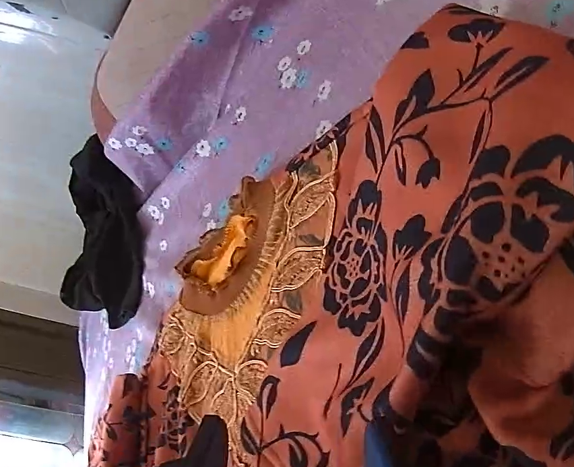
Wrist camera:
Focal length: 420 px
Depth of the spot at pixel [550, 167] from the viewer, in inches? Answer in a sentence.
From where the picture was taken, the spot at pixel [550, 167] is about 3.7in away.
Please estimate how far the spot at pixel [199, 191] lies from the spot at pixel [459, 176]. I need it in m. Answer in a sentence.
distance from the spot at pixel [199, 191] to the spot at pixel [459, 176] is roughly 0.406m
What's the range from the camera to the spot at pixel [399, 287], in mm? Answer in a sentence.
The depth of the spot at pixel [399, 287] is 143mm.
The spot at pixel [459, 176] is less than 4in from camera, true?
nope
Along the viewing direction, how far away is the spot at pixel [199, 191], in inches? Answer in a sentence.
From the lens, the spot at pixel [199, 191] is about 19.8in away.
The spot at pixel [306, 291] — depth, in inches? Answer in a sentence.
The camera sees the spot at pixel [306, 291] at a depth of 10.2in.
